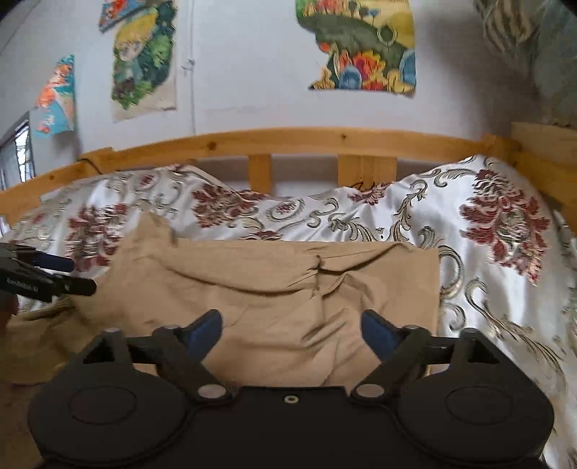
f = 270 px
Of the surface at (264, 229) and the surface at (273, 302), the shallower in depth is the surface at (273, 302).
The camera is separated from the surface at (443, 302) by 244mm.
The range from the camera to the surface at (73, 340) is 243mm.
